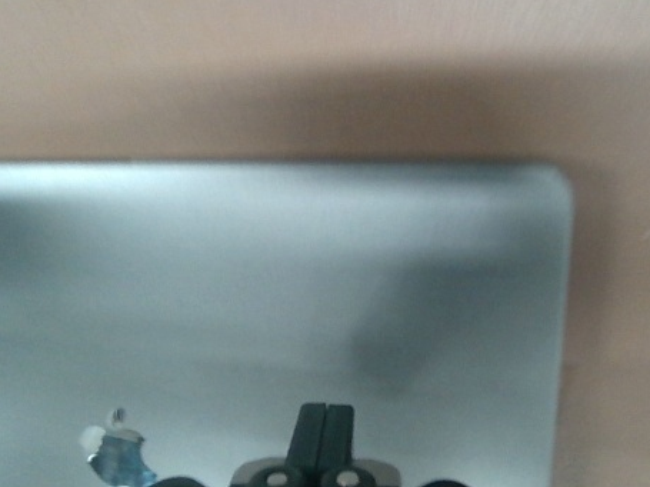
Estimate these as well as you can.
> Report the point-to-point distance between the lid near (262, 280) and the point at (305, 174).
4 centimetres
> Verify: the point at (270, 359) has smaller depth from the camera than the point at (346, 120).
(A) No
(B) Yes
A
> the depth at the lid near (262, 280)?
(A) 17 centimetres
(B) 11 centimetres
A
